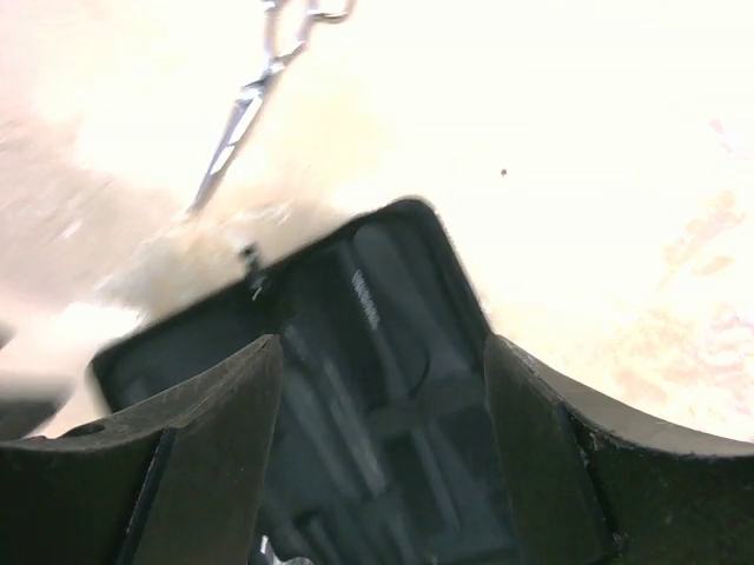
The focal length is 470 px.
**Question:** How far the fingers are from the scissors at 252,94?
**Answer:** 18.1 cm

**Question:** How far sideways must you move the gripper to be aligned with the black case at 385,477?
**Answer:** 0.1 cm to the right

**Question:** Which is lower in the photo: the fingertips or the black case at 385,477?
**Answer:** the black case at 385,477

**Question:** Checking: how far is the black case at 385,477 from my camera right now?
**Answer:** 27.5 cm

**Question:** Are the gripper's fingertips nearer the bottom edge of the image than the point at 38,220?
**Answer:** yes

